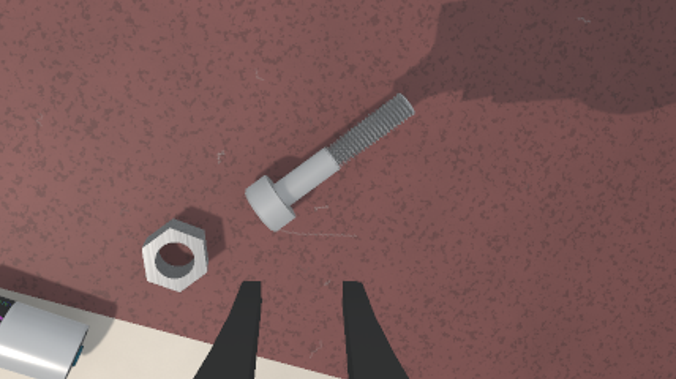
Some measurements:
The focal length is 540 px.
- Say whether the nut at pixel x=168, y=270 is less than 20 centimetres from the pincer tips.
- yes
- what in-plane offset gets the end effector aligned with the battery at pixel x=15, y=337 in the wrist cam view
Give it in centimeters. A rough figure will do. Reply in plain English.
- 12 centimetres to the left and 6 centimetres down, then it's aligned.
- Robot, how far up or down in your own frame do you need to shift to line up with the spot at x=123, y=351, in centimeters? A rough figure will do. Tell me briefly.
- It's 9 centimetres down.
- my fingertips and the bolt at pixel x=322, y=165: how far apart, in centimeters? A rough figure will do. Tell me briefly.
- My estimate: 9 centimetres.
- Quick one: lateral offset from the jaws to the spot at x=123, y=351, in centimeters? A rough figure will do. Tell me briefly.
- Something like 8 centimetres to the left.
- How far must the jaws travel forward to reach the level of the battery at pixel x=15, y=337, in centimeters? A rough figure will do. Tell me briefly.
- 5 centimetres.
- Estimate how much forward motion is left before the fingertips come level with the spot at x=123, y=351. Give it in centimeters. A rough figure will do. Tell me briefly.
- I'd say 7 centimetres.
